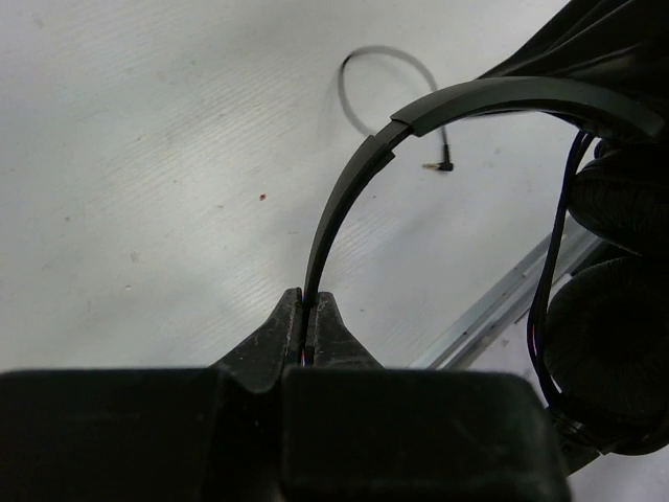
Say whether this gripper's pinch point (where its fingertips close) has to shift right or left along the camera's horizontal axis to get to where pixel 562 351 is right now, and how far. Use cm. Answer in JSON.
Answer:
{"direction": "right", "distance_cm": 10.2}

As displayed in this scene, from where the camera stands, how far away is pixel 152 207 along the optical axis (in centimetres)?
27.3

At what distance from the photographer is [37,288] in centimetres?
24.9

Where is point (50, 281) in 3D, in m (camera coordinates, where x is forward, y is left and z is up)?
(0.252, 0.171, -0.017)

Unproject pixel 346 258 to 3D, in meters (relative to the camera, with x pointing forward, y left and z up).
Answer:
(0.332, -0.016, -0.003)

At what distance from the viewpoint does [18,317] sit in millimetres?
246

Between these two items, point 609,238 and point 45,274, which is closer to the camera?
point 609,238

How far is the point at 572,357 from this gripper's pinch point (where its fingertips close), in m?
0.108

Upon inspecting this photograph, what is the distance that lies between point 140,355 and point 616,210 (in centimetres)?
27.4

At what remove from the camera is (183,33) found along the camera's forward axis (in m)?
0.276

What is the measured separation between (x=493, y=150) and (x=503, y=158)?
0.54 inches

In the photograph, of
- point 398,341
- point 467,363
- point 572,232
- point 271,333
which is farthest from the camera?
point 572,232

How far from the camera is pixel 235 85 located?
29.2 centimetres

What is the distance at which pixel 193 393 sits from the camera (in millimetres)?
36

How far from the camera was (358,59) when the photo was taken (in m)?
0.329

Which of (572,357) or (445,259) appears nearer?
(572,357)

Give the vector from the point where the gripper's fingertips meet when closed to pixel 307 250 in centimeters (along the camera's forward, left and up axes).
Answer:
(16.9, 0.9, 2.0)

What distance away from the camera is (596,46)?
13.9 centimetres

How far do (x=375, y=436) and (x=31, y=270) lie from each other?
28.4 centimetres

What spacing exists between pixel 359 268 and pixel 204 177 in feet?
0.456

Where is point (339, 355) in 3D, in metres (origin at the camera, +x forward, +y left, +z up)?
(0.088, -0.003, -0.021)

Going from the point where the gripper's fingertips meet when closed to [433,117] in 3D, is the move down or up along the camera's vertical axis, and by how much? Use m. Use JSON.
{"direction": "up", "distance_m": 0.053}

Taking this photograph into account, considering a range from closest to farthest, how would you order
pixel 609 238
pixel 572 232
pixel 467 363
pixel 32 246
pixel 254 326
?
1. pixel 609 238
2. pixel 32 246
3. pixel 254 326
4. pixel 467 363
5. pixel 572 232

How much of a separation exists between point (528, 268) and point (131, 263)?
1.190 ft

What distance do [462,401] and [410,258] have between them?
329mm

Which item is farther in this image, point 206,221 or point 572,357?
point 206,221

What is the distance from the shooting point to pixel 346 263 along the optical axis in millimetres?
332
